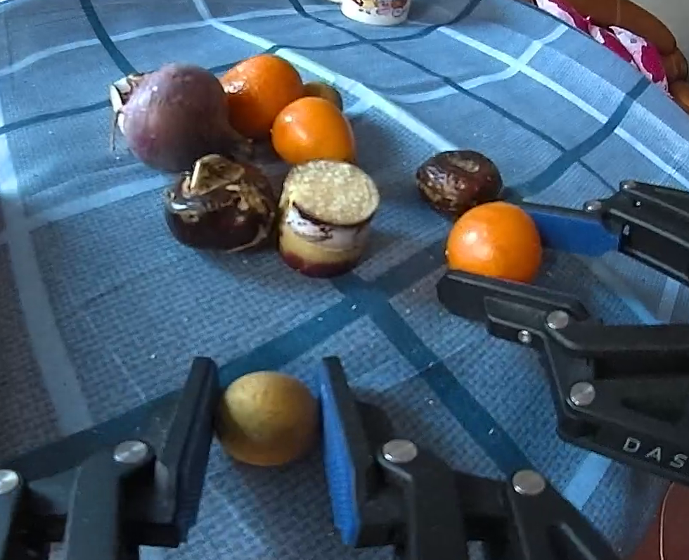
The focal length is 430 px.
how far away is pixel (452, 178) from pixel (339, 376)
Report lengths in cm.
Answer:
10.9 centimeters
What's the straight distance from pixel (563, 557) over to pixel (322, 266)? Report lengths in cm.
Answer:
12.0 centimeters
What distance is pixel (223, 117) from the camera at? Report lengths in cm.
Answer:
17.3 centimeters
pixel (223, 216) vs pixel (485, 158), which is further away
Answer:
pixel (485, 158)
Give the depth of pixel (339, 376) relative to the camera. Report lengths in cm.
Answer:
11.0 centimeters
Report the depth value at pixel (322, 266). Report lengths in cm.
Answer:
15.3 centimeters
